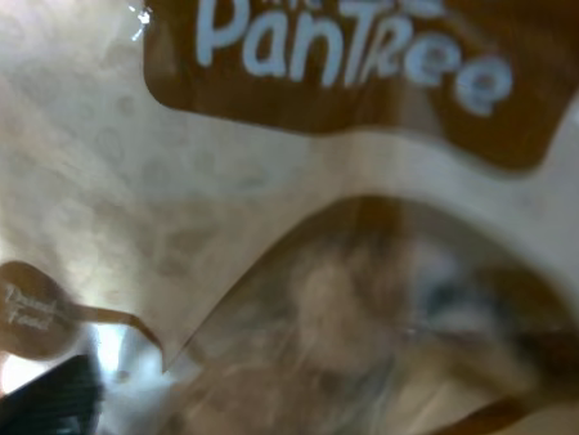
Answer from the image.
- how far is the hand from the packet at (449, 242) at the finger tips
Report lengths in millimetres.
= 52
